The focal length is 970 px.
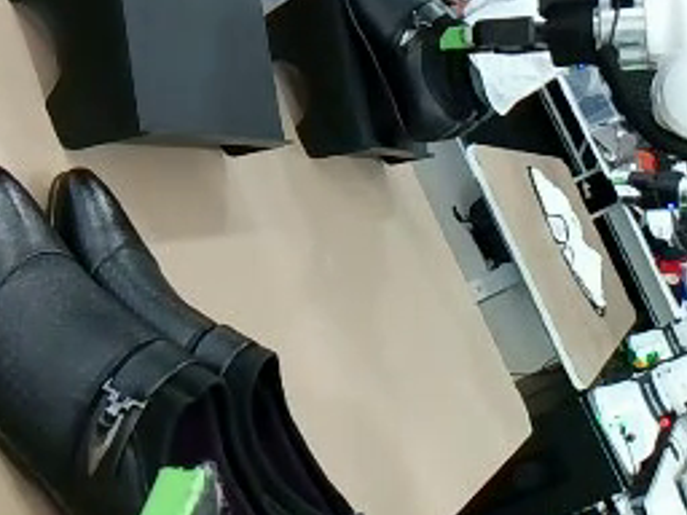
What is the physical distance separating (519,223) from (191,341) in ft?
5.756

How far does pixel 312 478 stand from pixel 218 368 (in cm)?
9.0

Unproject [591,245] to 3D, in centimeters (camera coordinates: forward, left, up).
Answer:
(277.7, -72.1, 3.3)

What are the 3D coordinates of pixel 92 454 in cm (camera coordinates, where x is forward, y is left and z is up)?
(44.6, 12.0, -9.3)

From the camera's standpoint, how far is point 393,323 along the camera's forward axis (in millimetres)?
992

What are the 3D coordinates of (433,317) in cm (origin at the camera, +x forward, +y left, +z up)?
(110.5, -10.1, -6.9)

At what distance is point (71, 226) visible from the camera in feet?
1.832

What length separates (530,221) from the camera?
2.279 metres

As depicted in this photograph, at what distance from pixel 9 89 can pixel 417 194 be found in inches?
28.19

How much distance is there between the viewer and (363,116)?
990 mm

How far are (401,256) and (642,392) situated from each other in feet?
4.216

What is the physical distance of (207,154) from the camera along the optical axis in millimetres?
803

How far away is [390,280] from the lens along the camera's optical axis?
1.035 m

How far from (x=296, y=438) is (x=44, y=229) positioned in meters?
0.186

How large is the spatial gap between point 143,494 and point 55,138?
27.9cm

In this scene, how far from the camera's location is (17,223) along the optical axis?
1.628 feet

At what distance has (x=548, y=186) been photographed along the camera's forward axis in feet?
8.757

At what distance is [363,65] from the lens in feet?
3.294
